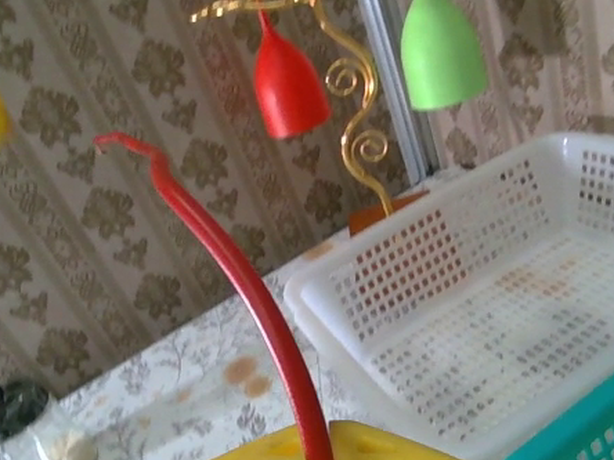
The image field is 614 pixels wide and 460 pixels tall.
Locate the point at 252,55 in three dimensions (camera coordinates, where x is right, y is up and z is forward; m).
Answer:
(-0.072, 0.232, 0.726)

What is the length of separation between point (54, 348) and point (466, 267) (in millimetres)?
538

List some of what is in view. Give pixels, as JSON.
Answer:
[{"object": "red cable", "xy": [253, 290]}]

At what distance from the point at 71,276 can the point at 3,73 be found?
0.254 m

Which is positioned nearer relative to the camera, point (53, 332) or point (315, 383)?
point (315, 383)

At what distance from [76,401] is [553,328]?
1.759 ft

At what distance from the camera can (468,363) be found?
47.3 cm

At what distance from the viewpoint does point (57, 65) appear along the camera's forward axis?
2.061 feet

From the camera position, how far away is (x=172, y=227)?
74.2cm

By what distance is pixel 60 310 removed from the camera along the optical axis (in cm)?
70.5

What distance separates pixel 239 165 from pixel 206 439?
0.382 meters

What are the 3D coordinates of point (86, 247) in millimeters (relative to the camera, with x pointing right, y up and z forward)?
(-283, -23, 699)

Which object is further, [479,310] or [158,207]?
[158,207]

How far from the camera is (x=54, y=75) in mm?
629

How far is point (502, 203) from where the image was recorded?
22.04 inches

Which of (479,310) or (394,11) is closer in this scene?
(479,310)

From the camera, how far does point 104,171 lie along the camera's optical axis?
0.683m

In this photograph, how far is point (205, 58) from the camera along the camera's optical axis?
0.700 meters
